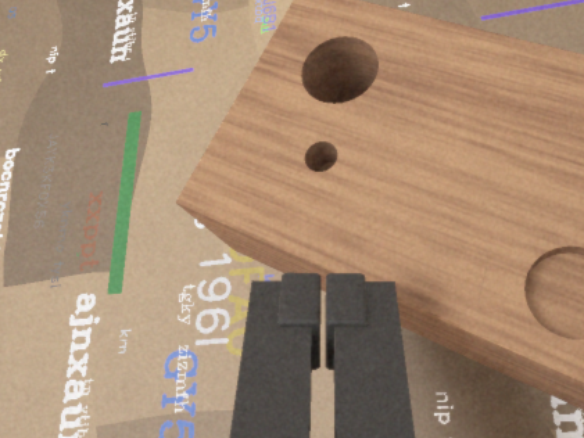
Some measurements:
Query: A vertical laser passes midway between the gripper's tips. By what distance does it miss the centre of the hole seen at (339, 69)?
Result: about 71 mm
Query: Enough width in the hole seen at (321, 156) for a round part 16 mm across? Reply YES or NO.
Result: NO
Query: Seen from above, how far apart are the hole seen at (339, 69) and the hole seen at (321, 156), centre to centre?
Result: about 28 mm
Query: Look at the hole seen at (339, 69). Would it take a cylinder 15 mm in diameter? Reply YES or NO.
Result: YES
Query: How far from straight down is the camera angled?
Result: about 27 degrees
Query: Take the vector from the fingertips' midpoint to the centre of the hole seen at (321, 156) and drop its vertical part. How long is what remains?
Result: about 43 mm
